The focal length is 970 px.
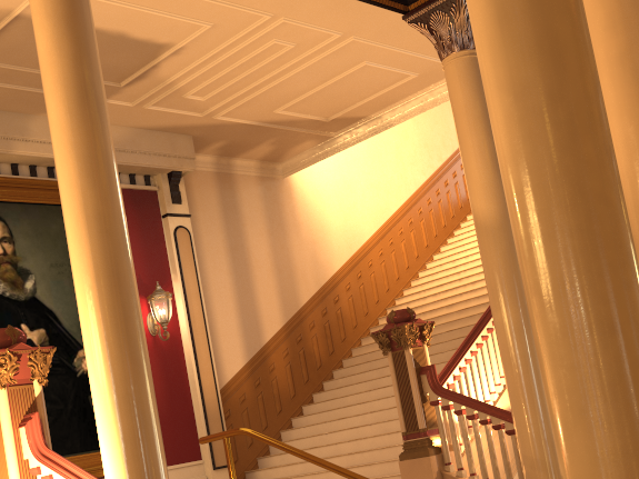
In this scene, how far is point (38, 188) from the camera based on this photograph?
36.4ft

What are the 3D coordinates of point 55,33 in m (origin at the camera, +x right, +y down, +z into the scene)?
(-1.53, -1.17, 5.76)

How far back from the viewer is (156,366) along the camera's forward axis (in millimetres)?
11605

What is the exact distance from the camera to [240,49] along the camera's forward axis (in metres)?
10.3

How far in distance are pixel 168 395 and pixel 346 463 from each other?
2.33 meters

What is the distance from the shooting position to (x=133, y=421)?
5297 mm

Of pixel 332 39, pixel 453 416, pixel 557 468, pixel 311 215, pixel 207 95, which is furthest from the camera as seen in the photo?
pixel 311 215

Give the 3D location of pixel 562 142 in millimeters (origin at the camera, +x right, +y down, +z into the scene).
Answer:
(722, -282, 2926)

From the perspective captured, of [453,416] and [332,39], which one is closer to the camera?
[453,416]

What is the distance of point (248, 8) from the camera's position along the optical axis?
945cm

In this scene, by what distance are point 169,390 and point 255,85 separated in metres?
3.74

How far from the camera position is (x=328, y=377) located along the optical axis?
46.1ft

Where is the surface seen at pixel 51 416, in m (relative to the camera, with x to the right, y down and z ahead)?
(-2.89, 1.93, 10.40)

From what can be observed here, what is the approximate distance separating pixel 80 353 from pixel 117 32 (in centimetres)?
362

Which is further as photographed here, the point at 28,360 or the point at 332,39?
the point at 332,39

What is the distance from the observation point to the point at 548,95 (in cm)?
296

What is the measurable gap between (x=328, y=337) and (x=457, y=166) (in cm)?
524

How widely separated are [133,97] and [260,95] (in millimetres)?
1529

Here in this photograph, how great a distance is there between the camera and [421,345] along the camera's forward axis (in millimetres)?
9457

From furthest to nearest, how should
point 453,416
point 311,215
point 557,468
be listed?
point 311,215 → point 453,416 → point 557,468

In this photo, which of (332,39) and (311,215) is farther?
(311,215)

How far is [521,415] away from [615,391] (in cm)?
578

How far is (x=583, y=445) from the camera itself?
279 centimetres
